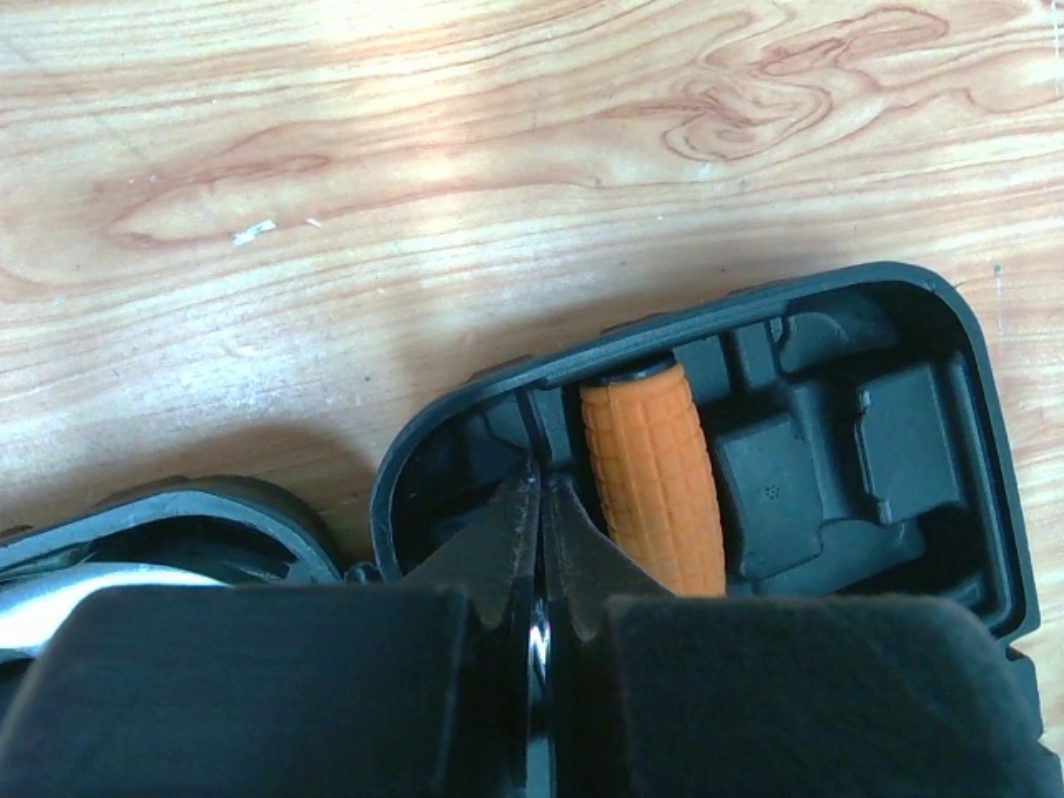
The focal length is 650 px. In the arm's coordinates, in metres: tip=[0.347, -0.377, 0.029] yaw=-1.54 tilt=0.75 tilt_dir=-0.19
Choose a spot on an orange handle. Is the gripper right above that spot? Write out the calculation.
Orange handle: at (652, 466)
Going straight down, the gripper lands at: (526, 467)
Gap right in the image: about 0.021 m
Gap up in the image: about 0.007 m
Image right, in the arm's axes = (cos(yaw), sin(yaw)) = (cos(-1.54), sin(-1.54)) = (0.031, -1.000)
Image up, in the arm's axes = (-sin(yaw), cos(yaw)) = (1.000, 0.031)
Move = gap right * image right + gap up * image up = 0.021 * (0.031, -1.000) + 0.007 * (1.000, 0.031) = (0.008, -0.021) m
New position = tip + move = (0.347, -0.377) + (0.008, -0.021) = (0.355, -0.398) m
Length of the move = sqrt(0.008^2 + (-0.021)^2) = 0.022 m
Lined up (within 0.02 m)? 0.022 >= 0.02, so no
